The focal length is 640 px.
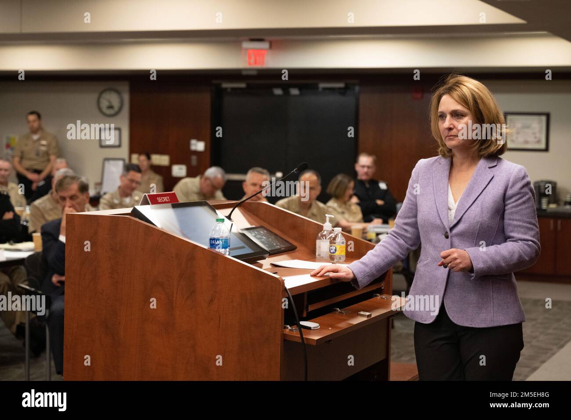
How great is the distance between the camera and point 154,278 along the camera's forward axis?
90.3 inches

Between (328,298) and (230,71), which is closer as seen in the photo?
(328,298)

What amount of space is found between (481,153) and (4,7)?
18.4ft

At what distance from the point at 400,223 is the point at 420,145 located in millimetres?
6568

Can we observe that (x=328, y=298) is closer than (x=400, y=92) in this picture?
Yes

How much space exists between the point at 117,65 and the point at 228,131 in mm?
1813

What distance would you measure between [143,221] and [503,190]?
126 cm

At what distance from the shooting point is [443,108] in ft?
6.56

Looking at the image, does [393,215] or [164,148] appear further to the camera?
[164,148]

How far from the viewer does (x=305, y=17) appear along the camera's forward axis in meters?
5.66

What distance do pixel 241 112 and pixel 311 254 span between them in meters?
6.47

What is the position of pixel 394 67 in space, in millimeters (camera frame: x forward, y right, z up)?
(7816, 1338, 1741)

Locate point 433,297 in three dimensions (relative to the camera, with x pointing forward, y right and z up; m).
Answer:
(2.01, 0.46, -0.28)

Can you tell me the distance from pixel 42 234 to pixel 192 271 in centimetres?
186

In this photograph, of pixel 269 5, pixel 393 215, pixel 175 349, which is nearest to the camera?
pixel 175 349

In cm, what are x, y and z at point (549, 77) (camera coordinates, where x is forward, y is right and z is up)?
(806, 333, 167)

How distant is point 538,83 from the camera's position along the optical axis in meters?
8.22

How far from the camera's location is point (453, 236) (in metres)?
1.98

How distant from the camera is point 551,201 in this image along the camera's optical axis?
26.8 ft

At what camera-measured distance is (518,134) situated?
831cm

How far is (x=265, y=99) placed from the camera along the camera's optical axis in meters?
9.21

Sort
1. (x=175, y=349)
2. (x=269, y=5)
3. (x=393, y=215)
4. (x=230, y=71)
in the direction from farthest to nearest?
(x=230, y=71) > (x=393, y=215) > (x=269, y=5) > (x=175, y=349)

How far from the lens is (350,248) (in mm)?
3111
